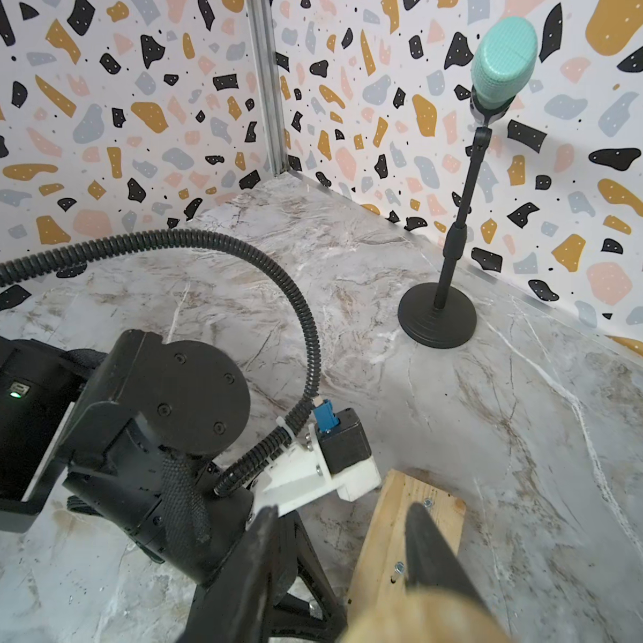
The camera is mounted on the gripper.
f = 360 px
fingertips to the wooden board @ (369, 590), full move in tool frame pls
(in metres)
Right: 0.021 m, down: 0.236 m, forward: 0.113 m.
